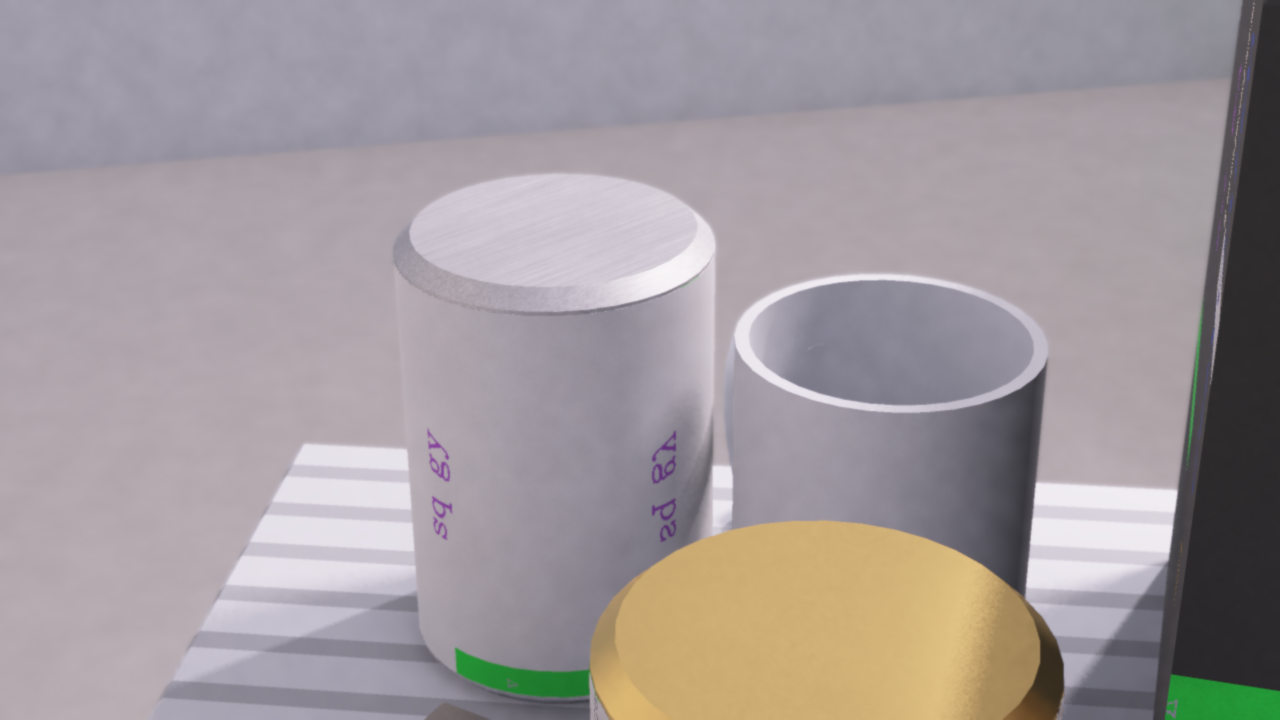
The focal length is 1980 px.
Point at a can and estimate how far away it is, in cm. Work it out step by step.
Pixel: (550, 414)
Edges: (554, 174), (554, 703)
Size in the image = 703 - 174 = 529 px
Real size ~ 12.6 cm
Distance from the camera = focal length * real size / size in the image = 1980 * 12.6 / 529 = 47.2 cm
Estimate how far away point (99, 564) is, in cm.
222.5
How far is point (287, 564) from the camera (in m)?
0.53
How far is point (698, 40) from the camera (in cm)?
343.2
